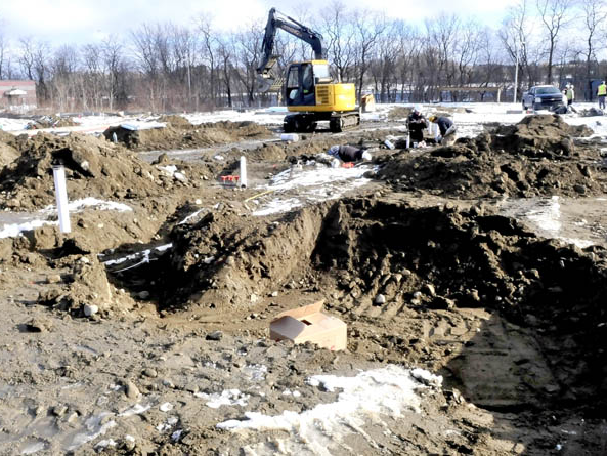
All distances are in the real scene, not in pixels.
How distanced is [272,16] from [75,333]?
63.1 feet

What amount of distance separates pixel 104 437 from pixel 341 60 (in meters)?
55.6

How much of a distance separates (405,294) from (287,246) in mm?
1675

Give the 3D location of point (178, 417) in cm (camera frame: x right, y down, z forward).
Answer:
(-79, 120, 347)

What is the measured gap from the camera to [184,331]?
5150 millimetres

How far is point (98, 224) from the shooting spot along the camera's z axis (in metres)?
8.56

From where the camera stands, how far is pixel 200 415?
3.49m

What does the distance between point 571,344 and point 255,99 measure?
5222 centimetres

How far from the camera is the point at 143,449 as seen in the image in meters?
3.13

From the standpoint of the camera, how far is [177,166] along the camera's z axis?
13.2 metres

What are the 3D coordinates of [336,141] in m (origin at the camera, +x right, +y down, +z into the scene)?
(1.09, -2.84, 18.10)

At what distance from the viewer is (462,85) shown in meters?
54.8

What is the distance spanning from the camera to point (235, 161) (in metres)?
14.6

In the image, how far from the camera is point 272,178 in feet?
42.1

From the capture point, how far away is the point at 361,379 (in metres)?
4.16

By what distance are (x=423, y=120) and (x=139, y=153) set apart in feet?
29.0

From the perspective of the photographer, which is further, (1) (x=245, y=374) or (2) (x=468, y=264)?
(2) (x=468, y=264)

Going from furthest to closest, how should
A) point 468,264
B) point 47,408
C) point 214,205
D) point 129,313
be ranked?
point 214,205 → point 468,264 → point 129,313 → point 47,408

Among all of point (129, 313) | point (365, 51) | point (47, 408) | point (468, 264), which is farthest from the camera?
point (365, 51)

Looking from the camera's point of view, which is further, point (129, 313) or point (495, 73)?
point (495, 73)

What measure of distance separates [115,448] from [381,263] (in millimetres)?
4595

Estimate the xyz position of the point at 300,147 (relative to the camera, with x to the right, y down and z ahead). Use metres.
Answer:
(-0.09, -2.49, 16.84)

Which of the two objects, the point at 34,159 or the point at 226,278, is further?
the point at 34,159
